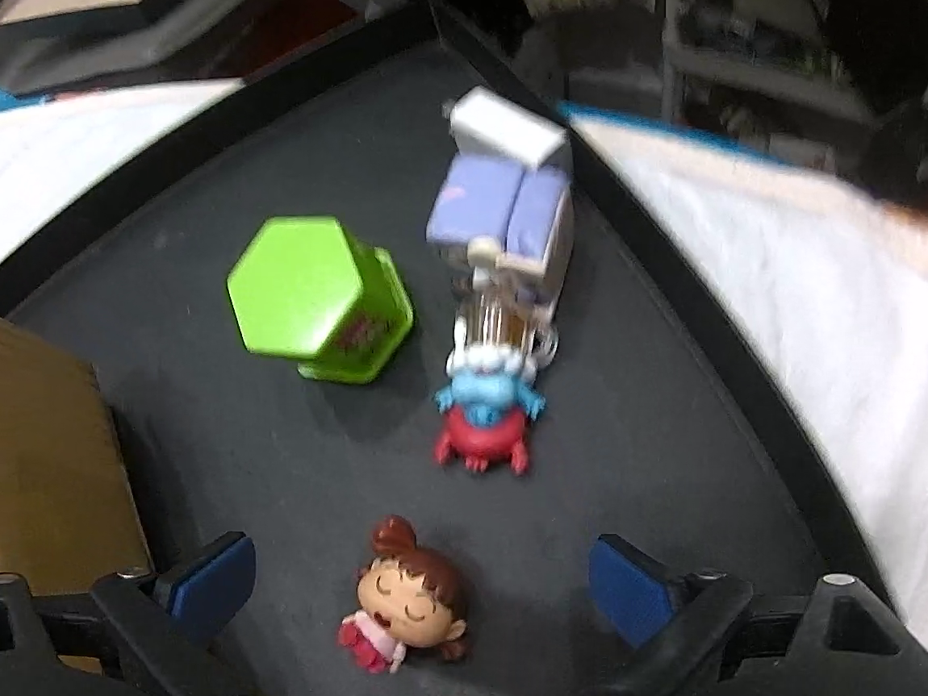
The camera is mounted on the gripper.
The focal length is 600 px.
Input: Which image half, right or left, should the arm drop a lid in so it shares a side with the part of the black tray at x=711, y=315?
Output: right
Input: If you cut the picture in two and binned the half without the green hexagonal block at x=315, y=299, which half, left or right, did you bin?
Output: right
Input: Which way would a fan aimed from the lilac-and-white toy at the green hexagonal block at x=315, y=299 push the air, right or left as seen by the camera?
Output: left
